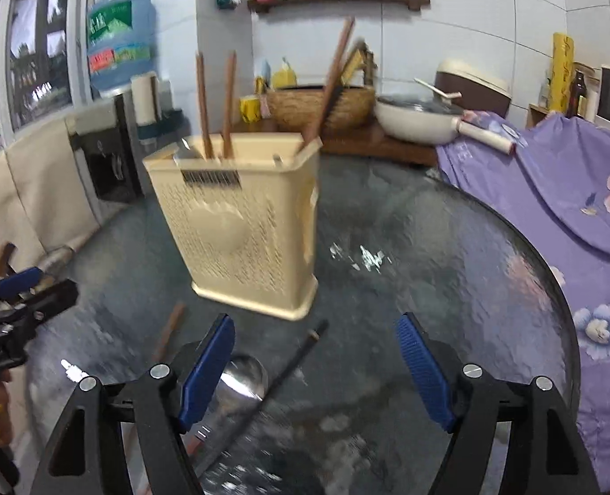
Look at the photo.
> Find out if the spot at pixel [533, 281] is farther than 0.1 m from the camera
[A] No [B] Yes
[B] Yes
